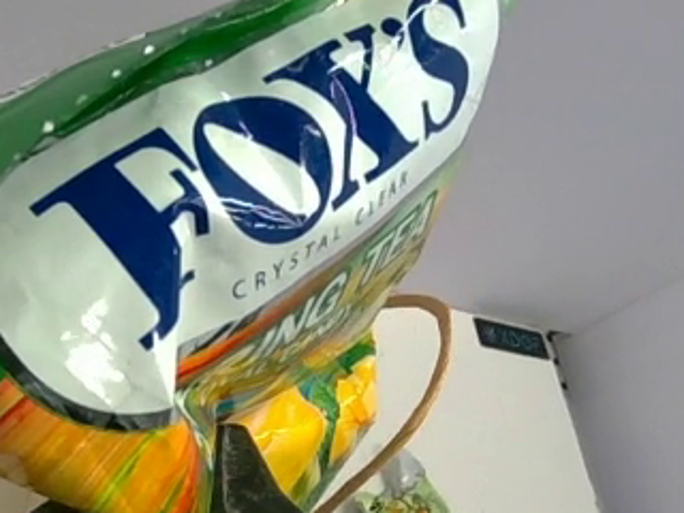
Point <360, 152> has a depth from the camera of 4.5 inches.
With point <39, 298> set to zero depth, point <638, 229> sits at 28.4 inches.
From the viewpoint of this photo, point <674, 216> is 31.4 inches away.
